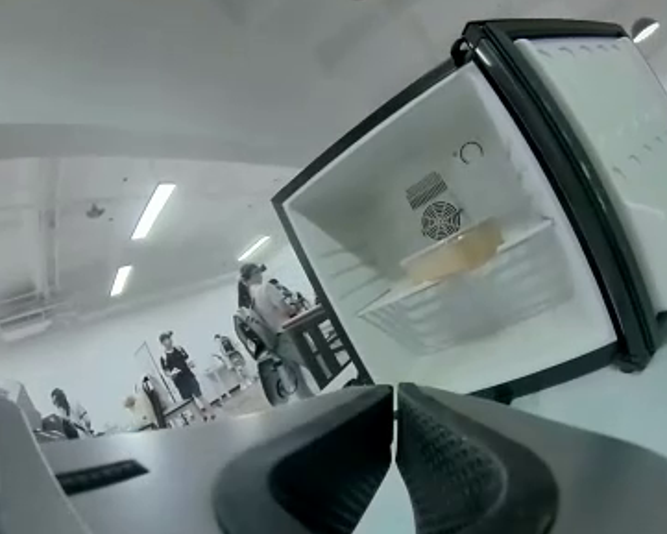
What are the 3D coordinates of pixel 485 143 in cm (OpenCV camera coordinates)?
(28.1, -23.7, 44.7)

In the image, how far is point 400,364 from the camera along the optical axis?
51.3cm

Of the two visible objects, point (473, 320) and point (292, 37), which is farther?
point (292, 37)

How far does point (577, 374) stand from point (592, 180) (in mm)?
269

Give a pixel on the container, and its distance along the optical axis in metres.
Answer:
(451, 255), 0.364 metres

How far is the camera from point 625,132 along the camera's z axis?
20.8 cm

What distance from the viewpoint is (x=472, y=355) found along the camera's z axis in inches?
17.81

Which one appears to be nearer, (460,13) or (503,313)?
(503,313)

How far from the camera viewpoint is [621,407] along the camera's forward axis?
0.19 m

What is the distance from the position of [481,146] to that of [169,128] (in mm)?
1495

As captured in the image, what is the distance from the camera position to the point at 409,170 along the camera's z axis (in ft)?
1.79

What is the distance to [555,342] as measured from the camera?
32.0 cm

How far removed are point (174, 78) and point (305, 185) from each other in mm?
1607

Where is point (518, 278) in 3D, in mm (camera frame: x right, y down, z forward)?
(354, 26, 465)

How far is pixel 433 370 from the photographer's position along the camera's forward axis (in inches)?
19.11

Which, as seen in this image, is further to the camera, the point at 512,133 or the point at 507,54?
the point at 512,133

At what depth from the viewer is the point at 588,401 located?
24.0cm

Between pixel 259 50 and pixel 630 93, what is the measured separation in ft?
8.72
